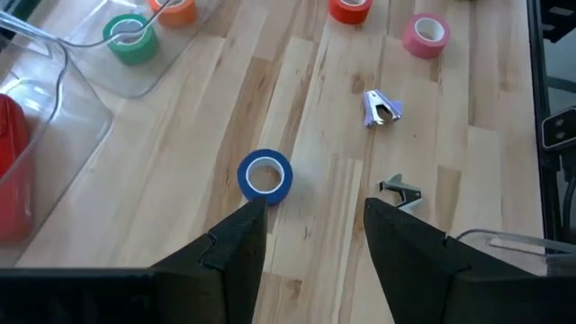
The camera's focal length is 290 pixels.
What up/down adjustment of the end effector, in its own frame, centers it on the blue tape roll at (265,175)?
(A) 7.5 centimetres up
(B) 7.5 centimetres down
(B) 7.5 centimetres down
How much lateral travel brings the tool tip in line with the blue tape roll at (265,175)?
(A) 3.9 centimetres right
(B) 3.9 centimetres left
(B) 3.9 centimetres left
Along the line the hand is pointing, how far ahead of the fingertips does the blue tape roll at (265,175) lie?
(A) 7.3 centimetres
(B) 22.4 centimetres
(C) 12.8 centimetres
(B) 22.4 centimetres
